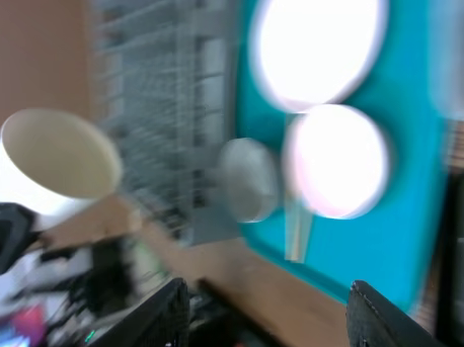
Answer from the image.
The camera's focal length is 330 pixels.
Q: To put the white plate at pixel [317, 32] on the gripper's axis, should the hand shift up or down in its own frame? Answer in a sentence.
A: In the gripper frame, pointing straight at the white plate at pixel [317, 32] requires the gripper to move up.
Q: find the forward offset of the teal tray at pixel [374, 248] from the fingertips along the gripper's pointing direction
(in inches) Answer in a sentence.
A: In the pointing direction, the distance still to close between the jaws and the teal tray at pixel [374, 248] is 9.2 inches.
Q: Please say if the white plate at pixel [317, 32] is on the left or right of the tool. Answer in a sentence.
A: From the hand's current position, the white plate at pixel [317, 32] is to the right.
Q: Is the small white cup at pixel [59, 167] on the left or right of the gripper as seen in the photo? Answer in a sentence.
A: In this image, the small white cup at pixel [59, 167] sits on the gripper's left.
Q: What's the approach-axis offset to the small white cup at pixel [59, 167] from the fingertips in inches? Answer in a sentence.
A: The forward distance from the fingertips along the tool axis to the small white cup at pixel [59, 167] is 7.0 inches.
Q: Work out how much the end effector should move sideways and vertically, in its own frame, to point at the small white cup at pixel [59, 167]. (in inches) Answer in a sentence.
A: The alignment correction needed for the small white cup at pixel [59, 167] in gripper coordinates is 6.9 inches left and 1.4 inches down.
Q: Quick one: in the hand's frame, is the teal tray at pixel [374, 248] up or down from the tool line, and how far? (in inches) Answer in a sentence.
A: For the arm to point straight at the teal tray at pixel [374, 248], its up/down shift in the gripper's own frame is 6.2 inches down.
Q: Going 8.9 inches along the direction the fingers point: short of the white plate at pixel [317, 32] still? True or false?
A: true
